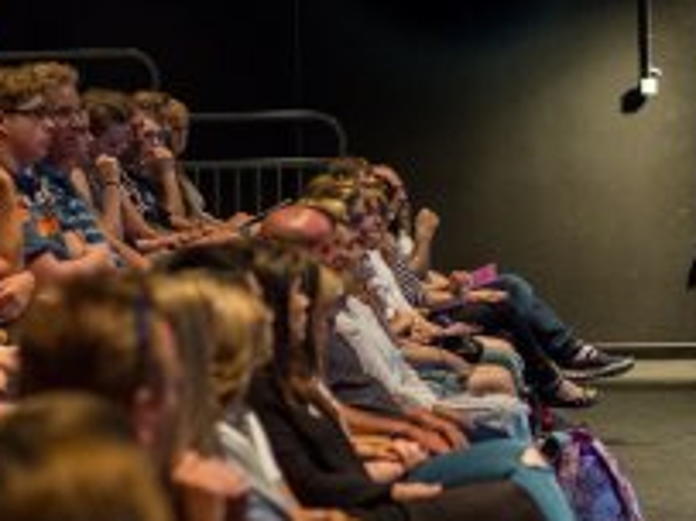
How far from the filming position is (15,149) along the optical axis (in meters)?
7.37

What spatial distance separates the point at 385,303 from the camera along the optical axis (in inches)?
347

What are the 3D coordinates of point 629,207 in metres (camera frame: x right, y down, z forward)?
(1.34, -0.25, 12.40)

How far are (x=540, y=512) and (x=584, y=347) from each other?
5.71 metres

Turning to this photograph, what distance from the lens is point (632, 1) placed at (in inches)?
488

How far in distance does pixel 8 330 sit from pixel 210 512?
309 centimetres

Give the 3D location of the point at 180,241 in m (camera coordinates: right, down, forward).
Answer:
(-0.58, -0.06, 8.86)

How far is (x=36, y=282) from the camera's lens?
6318mm

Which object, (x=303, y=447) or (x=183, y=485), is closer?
(x=183, y=485)

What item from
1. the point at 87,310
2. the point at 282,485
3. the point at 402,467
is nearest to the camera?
the point at 87,310

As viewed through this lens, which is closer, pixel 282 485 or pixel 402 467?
pixel 282 485

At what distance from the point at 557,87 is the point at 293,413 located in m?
7.68

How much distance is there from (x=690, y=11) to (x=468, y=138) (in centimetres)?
122

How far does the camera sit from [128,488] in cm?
221

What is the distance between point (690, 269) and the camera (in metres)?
12.4

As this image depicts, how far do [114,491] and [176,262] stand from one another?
2085 millimetres

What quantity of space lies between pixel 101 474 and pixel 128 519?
45 millimetres

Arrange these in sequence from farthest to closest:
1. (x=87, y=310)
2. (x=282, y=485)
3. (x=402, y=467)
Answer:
(x=402, y=467) > (x=282, y=485) > (x=87, y=310)

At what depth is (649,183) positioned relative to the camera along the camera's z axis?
40.7ft

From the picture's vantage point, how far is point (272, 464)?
4.42 m

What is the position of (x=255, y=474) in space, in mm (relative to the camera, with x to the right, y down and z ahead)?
(-147, 340, 4093)

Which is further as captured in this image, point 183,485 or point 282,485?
point 282,485

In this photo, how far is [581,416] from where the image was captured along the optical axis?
10.4 metres
